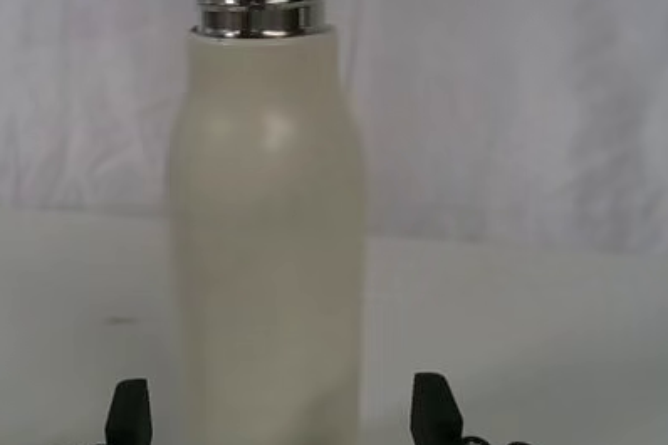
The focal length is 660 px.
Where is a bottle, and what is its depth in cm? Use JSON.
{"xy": [267, 180], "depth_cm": 19.5}
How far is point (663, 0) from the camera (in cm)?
49.2
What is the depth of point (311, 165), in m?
0.197
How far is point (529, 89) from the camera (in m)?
0.535
